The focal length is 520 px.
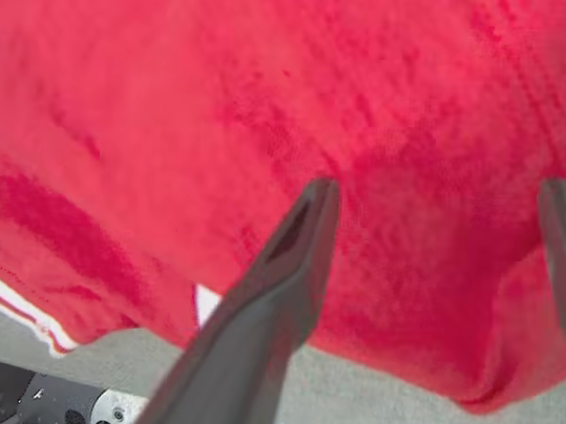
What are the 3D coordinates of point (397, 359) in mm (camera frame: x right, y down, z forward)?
(31, 40, 141)

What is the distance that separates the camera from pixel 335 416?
0.18 metres

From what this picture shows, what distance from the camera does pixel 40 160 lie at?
0.18 meters

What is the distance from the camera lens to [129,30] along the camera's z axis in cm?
14.8

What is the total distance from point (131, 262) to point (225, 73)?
7.4 centimetres

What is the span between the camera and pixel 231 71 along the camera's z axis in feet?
0.44

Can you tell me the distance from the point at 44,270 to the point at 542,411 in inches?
6.53

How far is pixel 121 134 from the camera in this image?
15.9cm

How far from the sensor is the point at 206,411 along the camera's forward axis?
0.224 ft

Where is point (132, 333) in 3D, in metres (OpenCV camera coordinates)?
(-0.049, 0.040, 0.198)

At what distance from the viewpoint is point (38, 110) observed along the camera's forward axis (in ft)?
0.56

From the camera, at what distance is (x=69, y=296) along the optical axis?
0.20 m

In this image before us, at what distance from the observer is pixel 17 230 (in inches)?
7.60

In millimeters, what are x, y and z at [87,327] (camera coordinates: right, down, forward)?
(-63, 38, 200)
